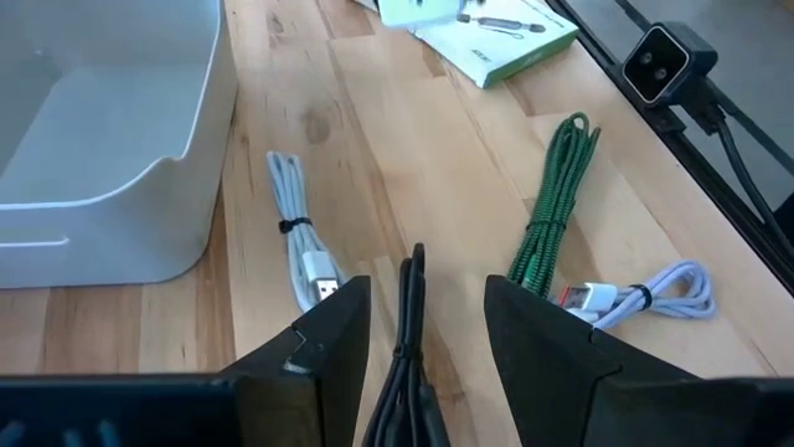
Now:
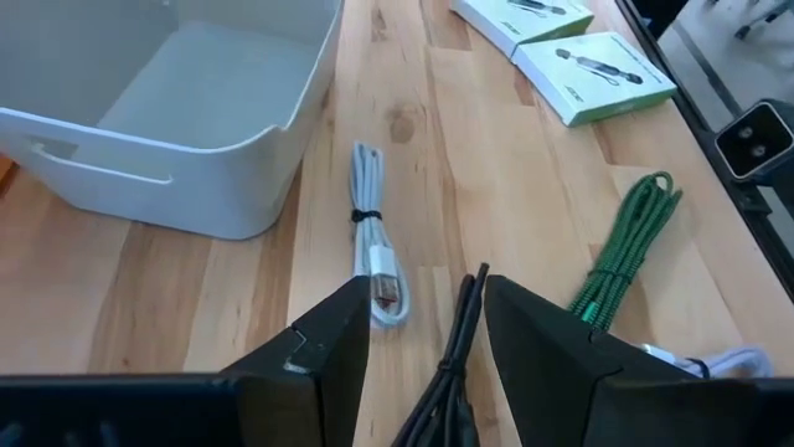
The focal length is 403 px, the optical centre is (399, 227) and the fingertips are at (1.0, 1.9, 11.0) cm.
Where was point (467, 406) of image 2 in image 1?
[428, 388]
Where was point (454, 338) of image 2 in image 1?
[403, 324]
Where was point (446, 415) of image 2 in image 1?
[408, 401]
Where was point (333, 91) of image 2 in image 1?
[240, 106]
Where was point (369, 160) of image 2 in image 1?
[286, 169]
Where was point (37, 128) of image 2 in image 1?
out of view
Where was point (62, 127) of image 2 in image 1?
out of view
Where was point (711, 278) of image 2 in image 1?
[641, 203]
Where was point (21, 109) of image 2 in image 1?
out of view
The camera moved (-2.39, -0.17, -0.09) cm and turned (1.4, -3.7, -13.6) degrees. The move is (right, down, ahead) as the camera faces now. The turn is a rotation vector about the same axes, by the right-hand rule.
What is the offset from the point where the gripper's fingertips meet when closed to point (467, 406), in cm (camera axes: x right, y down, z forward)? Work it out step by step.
In image 1: (428, 388)
Lens distortion: small
Corrected for the turn = (428, 388) rotated by (-1.4, 3.7, 13.6) degrees = (414, 406)
Disparity in x = 414 - 467 = -53 px
Pixels from centre = 414 - 399 = 15 px
Depth = (focal length * move right - pixels from centre * move ahead) / disparity = (403 * (-2.39) - 15 * (-0.09)) / (-53) = (-963.17 - (-1.35)) / (-53) = -961.82 / (-53) = 18.1 cm
Right of the camera = (x - centre x) * depth / focal length = (467 - 399) * 18.1 / 403 = 3.1 cm
Down from the camera = (y - centre y) * depth / focal length = (406 - 227) * 18.1 / 403 = 8.0 cm
Offset = (right, down, depth) - fingertips = (3.1, 8.0, 18.1) - (1.0, 1.9, 11.0) = (2.1, 6.1, 7.1) cm
Would closing now pinch that exact spot? no
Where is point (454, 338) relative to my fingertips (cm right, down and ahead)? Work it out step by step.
In image 1: (403, 324)
Lens distortion: small
Corrected for the turn = (403, 324) rotated by (-1.4, 3.7, 13.6) degrees = (405, 336)
Disparity in x = 405 - 454 = -49 px
Pixels from centre = 405 - 399 = 6 px
Depth = (focal length * move right - pixels from centre * move ahead) / disparity = (403 * (-2.39) - 6 * (-0.09)) / (-49) = (-963.17 - (-0.54)) / (-49) = -962.63 / (-49) = 19.6 cm
Right of the camera = (x - centre x) * depth / focal length = (454 - 399) * 19.6 / 403 = 2.7 cm
Down from the camera = (y - centre y) * depth / focal length = (338 - 227) * 19.6 / 403 = 5.4 cm
Offset = (right, down, depth) - fingertips = (2.7, 5.4, 19.6) - (1.0, 1.9, 11.0) = (1.7, 3.5, 8.6) cm
Would closing now pinch that exact spot? no
